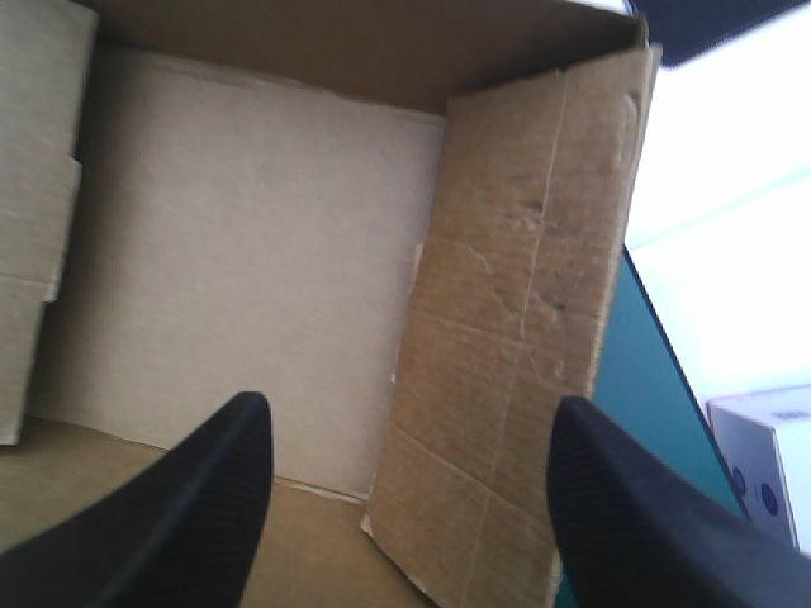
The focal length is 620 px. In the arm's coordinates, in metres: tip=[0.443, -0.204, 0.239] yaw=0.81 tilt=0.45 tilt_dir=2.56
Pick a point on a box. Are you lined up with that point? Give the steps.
Box: pixel (762, 430)
Spot straight below the gripper: (441, 359)
Error right in the image ≈ 0.173 m
Error up in the image ≈ -0.030 m
Image right, in the arm's axes = (cos(yaw), sin(yaw)) = (cos(0.81), sin(0.81)) = (0.689, 0.724)
Image up, in the arm's axes = (-sin(yaw), cos(yaw)) = (-0.724, 0.689)
Move = error right · image right + error up · image up = 0.173 · (0.689, 0.724) + (-0.030) · (-0.724, 0.689) = (0.141, 0.105) m
Target = tip + move = (0.443, -0.204) + (0.141, 0.105) = (0.584, -0.099) m
Distance to move = √(0.141² + 0.105²) = 0.176 m
Lined up (within 0.02 m)? 0.176 ≥ 0.02, so no
